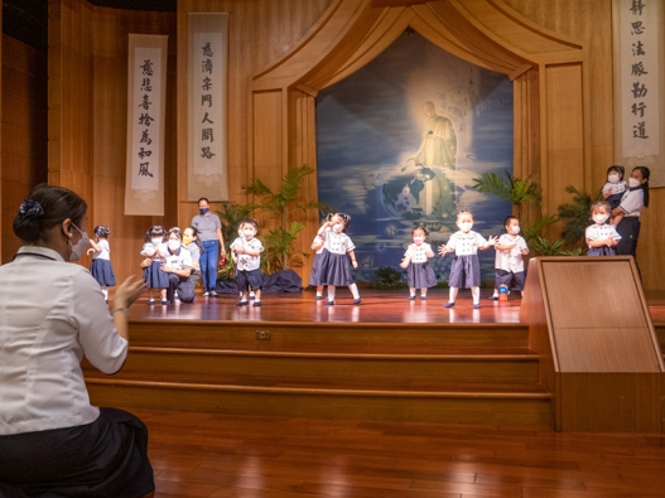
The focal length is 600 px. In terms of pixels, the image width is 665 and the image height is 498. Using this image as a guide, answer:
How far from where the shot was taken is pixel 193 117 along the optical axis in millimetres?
9726

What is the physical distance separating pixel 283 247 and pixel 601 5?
5649 mm

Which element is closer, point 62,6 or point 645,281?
point 645,281

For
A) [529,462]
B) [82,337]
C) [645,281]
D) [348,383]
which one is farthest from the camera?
[645,281]

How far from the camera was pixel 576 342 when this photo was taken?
10.8 feet

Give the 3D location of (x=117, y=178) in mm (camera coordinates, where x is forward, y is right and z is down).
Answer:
(10725, -3805, -1250)

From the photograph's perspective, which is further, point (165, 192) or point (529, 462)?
point (165, 192)

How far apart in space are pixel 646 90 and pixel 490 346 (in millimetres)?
5716

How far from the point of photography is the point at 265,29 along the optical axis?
9713mm

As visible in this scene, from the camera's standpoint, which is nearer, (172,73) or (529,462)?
(529,462)

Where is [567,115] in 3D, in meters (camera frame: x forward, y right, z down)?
(8.40, 3.28, -1.87)

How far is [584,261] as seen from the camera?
3623 mm

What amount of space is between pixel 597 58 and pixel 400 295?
427 cm

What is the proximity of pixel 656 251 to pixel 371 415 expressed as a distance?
6.21 metres

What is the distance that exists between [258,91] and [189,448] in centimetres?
759

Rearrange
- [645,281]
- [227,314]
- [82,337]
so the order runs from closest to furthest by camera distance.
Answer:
[82,337], [227,314], [645,281]

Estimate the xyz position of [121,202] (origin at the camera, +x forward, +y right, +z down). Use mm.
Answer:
(10709, -3738, -825)

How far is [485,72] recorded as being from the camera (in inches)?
400

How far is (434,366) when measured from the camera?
3757 millimetres

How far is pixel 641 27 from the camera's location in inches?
320

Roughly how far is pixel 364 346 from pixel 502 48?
620 centimetres

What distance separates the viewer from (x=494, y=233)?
10.0 m

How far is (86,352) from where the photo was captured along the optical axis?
1946 millimetres
